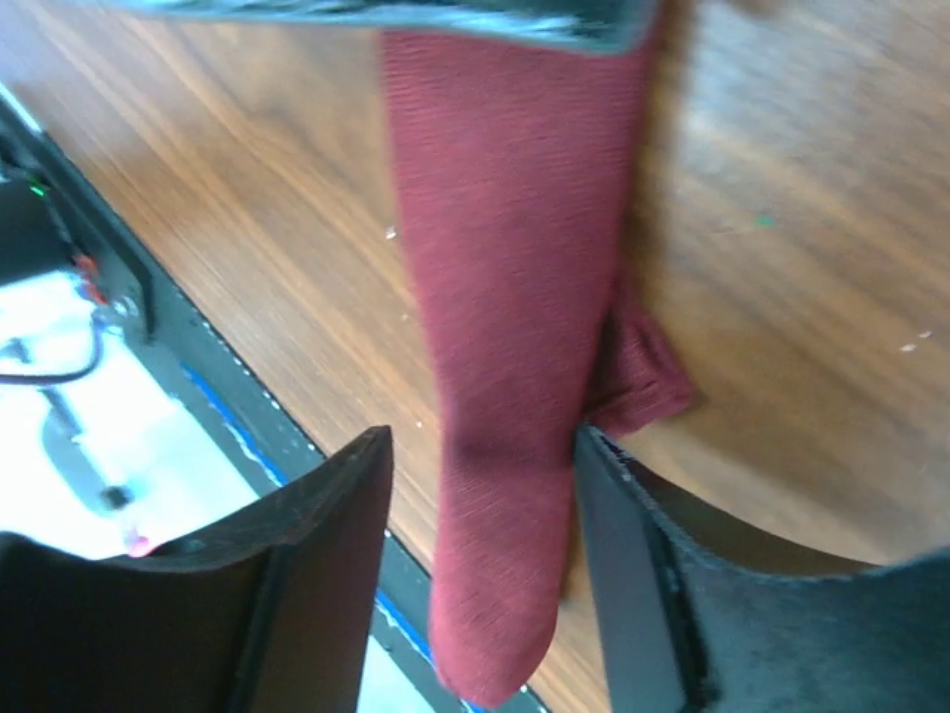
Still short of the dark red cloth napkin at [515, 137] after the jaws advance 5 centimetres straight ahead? Nope
